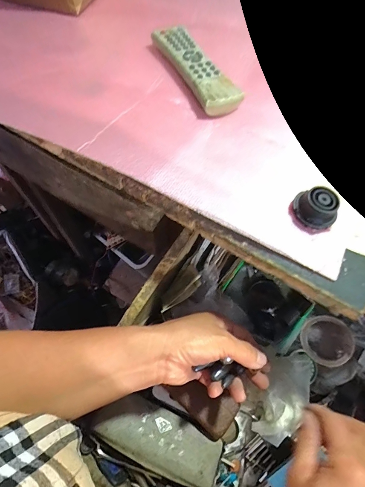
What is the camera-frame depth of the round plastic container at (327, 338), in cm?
36.4
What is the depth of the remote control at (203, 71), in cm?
34.6
